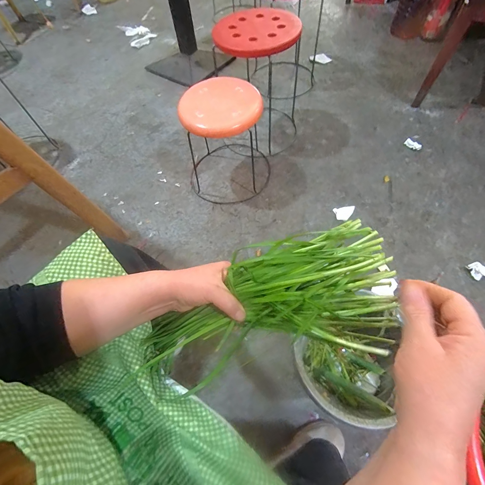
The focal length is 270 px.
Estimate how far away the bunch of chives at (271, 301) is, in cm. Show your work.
Opposite edges: (143, 342), (397, 325)
Physical span ≈ 32.8 cm
Apparent span = √((397 − 143)² + (342 − 325)²) = 255 px
Distance = focal length × physical span / apparent span = 270 × 32.8 / 255 = 34.7 cm
